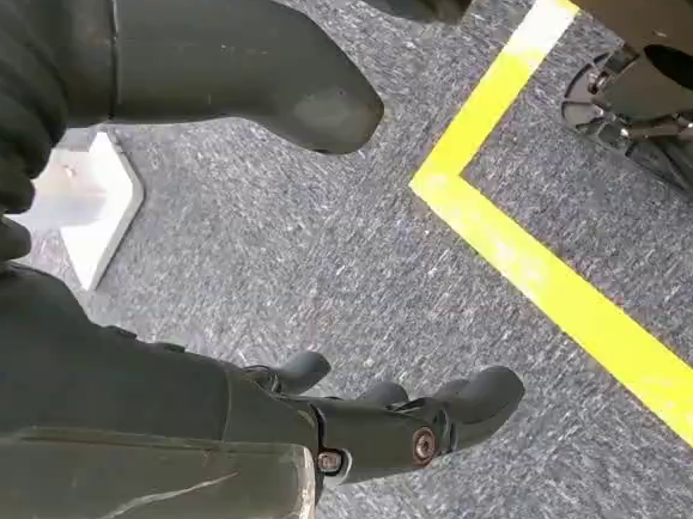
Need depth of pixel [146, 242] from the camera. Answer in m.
Seen from the camera, pixel [146, 242] lies at a depth of 1.162 m.
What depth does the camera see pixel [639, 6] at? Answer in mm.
In camera coordinates, pixel [639, 6] has a depth of 177 mm.
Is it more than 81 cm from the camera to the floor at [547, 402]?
no
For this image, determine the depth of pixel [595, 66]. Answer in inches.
Looking through the camera, pixel [595, 66] is about 23.2 in away.
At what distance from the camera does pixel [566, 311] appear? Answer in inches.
The estimated depth of pixel [566, 311] from the camera is 23.1 in.
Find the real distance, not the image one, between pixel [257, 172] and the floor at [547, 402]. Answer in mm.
Straight-line distance, pixel [257, 172] to the floor at [547, 402]: 638 mm.
